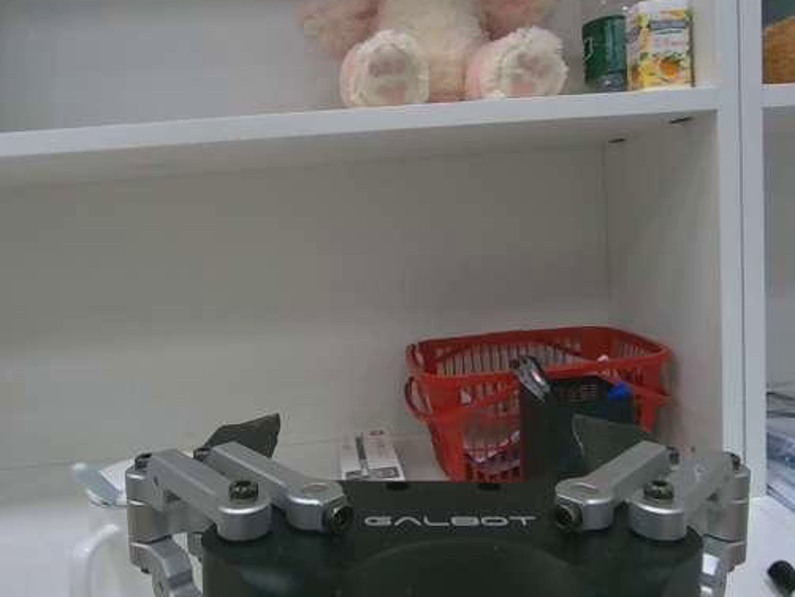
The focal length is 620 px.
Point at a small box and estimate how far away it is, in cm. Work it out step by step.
Location: (661, 26)
Edge pixels: (627, 44), (691, 44)
Size in pixels = 691 - 627 = 64 px
Real size: about 5.1 cm
Depth = focal length * real size / size in pixels = 620 * 5.1 / 64 = 49.4 cm
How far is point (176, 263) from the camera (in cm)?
71.6
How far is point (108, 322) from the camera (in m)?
0.719
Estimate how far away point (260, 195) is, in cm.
71.2
